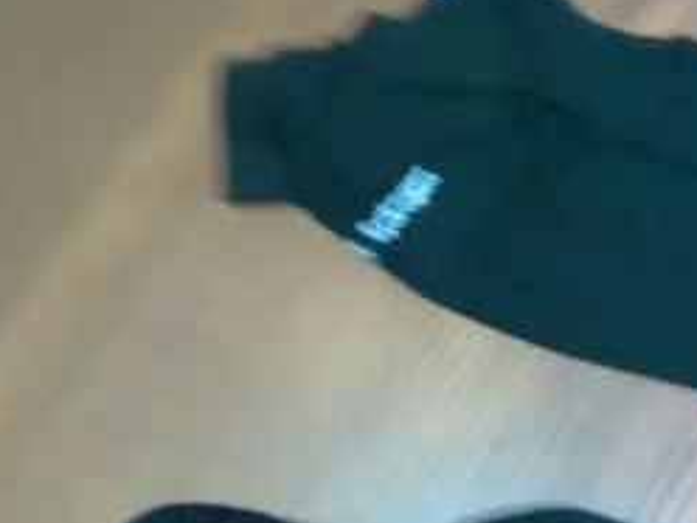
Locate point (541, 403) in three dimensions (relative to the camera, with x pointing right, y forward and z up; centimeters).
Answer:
(11.0, 58.1, -8.5)

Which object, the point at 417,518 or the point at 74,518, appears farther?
the point at 74,518

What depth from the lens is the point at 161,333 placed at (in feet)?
2.370

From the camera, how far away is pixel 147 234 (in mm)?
780

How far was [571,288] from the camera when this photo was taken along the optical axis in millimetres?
600

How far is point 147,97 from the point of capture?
857 mm

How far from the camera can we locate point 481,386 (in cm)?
60.1

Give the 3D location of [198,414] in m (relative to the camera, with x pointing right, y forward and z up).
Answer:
(-0.113, 0.672, -0.114)

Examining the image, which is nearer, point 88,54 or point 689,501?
point 689,501

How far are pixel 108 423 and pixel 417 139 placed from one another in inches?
12.63

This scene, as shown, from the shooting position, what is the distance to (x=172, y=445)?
2.193 ft

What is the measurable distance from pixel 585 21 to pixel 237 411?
367mm

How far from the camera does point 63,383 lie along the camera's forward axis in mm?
739

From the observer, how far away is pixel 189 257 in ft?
2.460

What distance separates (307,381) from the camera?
2.129 ft

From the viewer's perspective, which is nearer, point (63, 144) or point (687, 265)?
point (687, 265)

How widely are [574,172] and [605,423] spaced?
16.8 cm

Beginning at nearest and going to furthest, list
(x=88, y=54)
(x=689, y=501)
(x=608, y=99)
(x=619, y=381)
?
1. (x=689, y=501)
2. (x=619, y=381)
3. (x=608, y=99)
4. (x=88, y=54)

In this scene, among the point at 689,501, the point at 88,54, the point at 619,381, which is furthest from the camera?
the point at 88,54

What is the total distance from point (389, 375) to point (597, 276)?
0.142m

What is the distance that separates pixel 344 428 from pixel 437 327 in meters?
0.091

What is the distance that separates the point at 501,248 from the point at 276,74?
25.6cm

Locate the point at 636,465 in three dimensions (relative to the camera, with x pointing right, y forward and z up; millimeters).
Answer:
(152, 546, -112)
